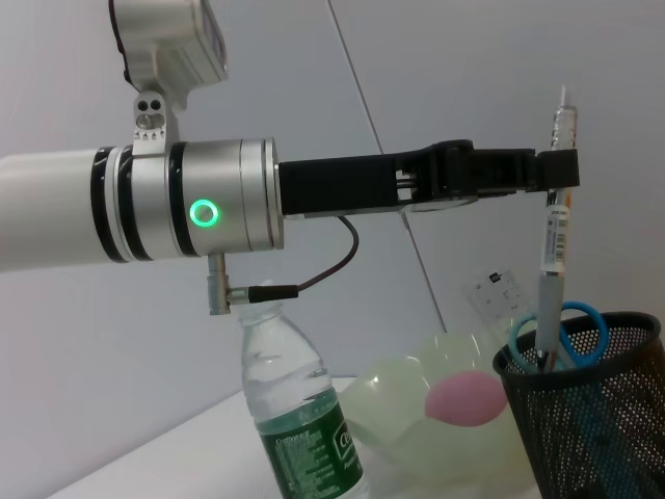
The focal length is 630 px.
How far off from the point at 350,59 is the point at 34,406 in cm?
56.3

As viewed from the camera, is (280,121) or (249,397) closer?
(249,397)

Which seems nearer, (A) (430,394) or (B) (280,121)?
(A) (430,394)

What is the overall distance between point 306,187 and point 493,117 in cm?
29.0

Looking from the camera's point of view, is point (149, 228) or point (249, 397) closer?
point (149, 228)

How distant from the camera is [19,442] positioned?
0.77 m

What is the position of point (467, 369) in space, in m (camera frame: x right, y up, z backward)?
(0.117, -0.109, -0.582)

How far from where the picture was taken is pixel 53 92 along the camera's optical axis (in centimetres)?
85.3

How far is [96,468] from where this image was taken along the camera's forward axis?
0.81 m

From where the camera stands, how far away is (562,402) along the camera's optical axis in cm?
29.4

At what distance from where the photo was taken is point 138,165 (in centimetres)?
29.0

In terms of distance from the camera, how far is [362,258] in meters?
0.72

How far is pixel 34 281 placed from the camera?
2.630 ft

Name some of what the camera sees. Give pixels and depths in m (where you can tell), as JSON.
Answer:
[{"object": "pink peach", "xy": [466, 400], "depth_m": 0.465}, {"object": "pale green fruit plate", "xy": [400, 417], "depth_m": 0.553}, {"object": "silver pen", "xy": [551, 234]}]

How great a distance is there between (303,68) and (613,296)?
0.40 meters

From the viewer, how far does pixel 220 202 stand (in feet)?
0.96

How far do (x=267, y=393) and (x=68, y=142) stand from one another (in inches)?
23.24

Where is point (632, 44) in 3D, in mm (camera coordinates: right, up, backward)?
(204, 144, -443)
